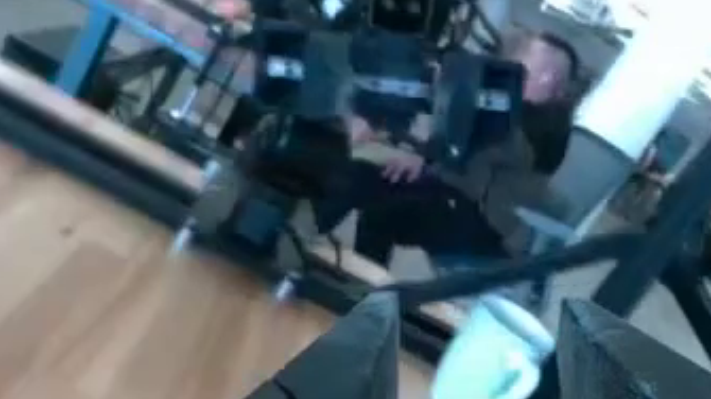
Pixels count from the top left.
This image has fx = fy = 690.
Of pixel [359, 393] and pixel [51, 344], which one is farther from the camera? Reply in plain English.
Comparing pixel [51, 344] with pixel [359, 393], the object at greater depth is pixel [51, 344].
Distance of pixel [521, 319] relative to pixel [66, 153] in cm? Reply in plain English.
Pixel [521, 319] lies at a distance from pixel [66, 153] of about 46.3 cm.
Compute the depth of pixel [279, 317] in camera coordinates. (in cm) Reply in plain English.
Along the camera's viewing axis, pixel [279, 317] is 65.2 cm out.
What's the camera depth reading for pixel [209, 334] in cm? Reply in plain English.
Measured from the camera, pixel [209, 334] is 57.0 cm away.
